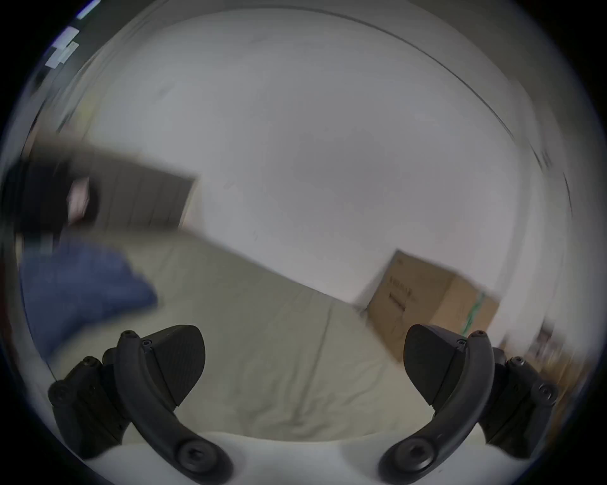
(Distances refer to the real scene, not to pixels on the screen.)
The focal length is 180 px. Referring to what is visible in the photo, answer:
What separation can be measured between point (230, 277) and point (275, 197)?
22.57 inches

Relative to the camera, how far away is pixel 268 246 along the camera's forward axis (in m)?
1.156

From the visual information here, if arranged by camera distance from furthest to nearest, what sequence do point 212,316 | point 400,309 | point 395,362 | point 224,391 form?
point 400,309 → point 395,362 → point 212,316 → point 224,391

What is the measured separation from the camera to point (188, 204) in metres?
1.127

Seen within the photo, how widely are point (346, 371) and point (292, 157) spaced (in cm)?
117.0

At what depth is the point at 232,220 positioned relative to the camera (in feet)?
3.736

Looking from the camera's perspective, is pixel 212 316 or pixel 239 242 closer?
pixel 212 316

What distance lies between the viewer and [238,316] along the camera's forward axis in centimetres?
58.6

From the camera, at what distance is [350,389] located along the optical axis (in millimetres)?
406

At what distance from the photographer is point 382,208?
1.110 meters

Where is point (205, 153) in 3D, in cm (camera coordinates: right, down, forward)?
(-71.9, -65.6, 107.9)

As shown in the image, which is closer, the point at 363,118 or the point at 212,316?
the point at 212,316

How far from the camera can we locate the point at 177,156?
1.078m

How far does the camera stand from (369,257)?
1160mm

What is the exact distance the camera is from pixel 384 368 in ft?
1.772

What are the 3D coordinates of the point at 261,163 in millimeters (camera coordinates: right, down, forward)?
(-278, -523, 1090)

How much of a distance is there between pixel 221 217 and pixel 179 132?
85.6 centimetres

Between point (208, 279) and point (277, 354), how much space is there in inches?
18.13

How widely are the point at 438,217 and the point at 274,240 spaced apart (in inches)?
48.07

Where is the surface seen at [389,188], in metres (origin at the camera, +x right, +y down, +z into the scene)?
(0.577, -0.371, 1.088)

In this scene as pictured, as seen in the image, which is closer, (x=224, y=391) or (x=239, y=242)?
(x=224, y=391)

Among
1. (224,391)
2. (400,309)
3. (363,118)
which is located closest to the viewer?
(224,391)

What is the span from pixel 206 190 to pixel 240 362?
1123 millimetres
